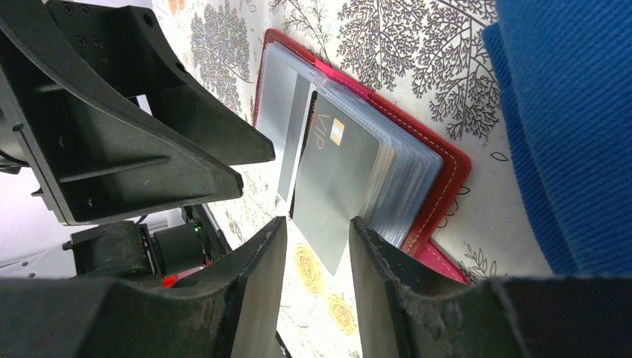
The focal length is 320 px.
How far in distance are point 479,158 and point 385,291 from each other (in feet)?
0.229

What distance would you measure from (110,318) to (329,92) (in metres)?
0.141

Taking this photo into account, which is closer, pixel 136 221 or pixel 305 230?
pixel 305 230

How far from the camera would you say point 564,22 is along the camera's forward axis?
0.062 metres

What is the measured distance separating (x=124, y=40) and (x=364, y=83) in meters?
0.145

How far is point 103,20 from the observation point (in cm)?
17.7

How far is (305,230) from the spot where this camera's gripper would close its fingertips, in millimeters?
58

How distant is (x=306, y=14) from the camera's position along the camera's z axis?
6.97 inches

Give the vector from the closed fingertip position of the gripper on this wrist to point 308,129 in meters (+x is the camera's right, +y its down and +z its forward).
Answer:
(-0.005, -0.048, 0.029)

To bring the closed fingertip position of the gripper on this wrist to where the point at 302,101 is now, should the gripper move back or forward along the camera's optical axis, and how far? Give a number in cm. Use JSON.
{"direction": "forward", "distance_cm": 3.0}

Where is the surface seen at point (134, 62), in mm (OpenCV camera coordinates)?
(-111, -72, 192)

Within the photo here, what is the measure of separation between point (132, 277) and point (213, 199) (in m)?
0.284

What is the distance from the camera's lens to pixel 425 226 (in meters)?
0.133

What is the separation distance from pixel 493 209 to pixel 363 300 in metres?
0.056

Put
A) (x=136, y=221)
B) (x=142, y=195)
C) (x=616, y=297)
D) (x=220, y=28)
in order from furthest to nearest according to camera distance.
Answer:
1. (x=136, y=221)
2. (x=220, y=28)
3. (x=142, y=195)
4. (x=616, y=297)

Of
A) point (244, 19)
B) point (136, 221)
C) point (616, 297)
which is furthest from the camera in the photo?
point (136, 221)

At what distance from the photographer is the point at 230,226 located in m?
0.367

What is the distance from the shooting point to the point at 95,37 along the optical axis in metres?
0.171

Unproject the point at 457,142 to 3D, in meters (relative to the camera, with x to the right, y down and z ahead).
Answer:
(0.051, -0.015, 0.119)

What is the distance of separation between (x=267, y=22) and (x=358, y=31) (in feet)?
0.296

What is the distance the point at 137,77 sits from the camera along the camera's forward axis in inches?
7.66

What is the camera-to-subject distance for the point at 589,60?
6.0cm

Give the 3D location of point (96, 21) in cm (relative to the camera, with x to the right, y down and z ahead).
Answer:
(-12.1, -8.8, 17.3)

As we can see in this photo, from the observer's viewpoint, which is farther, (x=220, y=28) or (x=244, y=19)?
(x=220, y=28)

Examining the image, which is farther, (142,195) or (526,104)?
(142,195)

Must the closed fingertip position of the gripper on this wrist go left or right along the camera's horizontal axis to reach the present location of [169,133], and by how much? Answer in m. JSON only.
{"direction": "left", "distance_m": 0.067}

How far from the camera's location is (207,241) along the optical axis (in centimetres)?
42.6
